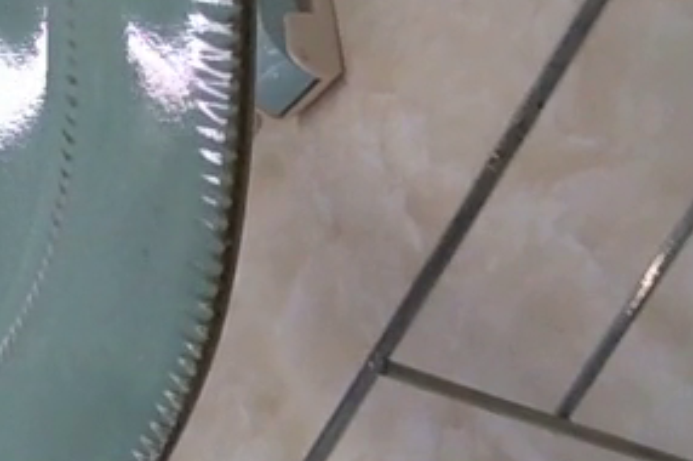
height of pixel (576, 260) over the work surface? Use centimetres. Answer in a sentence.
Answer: Pixel (576, 260) is 0.0cm above the work surface.
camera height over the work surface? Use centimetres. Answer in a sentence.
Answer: The lens's height over the work surface is 25.2cm.
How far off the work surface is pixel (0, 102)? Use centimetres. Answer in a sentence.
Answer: Pixel (0, 102) is 22.0cm above the work surface.
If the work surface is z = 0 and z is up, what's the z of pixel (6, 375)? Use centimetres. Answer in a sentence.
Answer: Relative to the work surface, the height of pixel (6, 375) is 20.4cm.
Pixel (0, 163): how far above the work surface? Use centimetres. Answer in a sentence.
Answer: Relative to the work surface, the height of pixel (0, 163) is 21.6cm.
